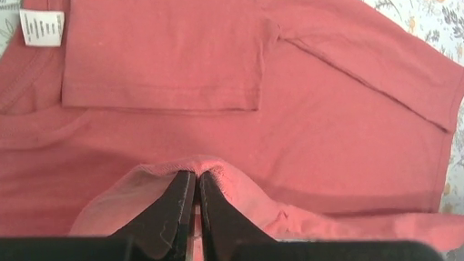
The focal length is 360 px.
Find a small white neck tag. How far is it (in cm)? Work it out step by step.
Position in the image: (43, 26)
Opposite edges: (40, 45), (42, 11)
Apparent size = √((42 − 40)² + (45 − 11)²) = 34 px
True size ≈ 2.6 cm
Distance from the camera = focal length × true size / apparent size = 360 × 2.6 / 34 = 27.5 cm
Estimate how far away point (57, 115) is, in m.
0.270
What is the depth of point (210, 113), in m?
0.339
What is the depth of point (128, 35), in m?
0.292
